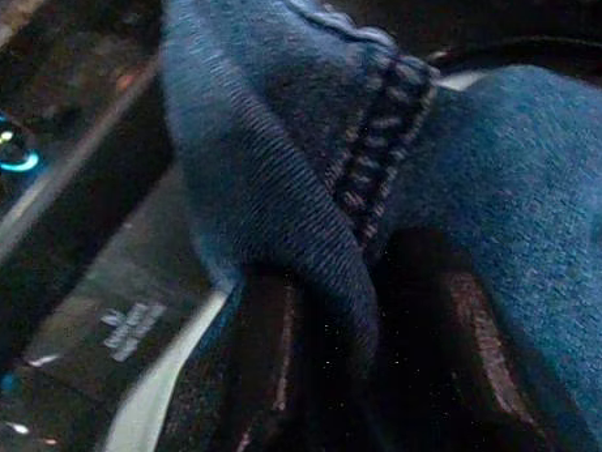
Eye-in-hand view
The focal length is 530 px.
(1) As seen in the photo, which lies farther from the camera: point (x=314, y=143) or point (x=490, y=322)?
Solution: Point (x=314, y=143).
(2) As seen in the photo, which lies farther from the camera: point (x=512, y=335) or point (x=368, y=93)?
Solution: Point (x=368, y=93).
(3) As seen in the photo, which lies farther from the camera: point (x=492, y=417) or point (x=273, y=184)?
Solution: Point (x=273, y=184).
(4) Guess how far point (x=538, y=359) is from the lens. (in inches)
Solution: 2.6 inches.
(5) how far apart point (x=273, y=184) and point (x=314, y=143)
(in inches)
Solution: 0.4 inches.
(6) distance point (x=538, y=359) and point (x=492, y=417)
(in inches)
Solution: 0.5 inches.
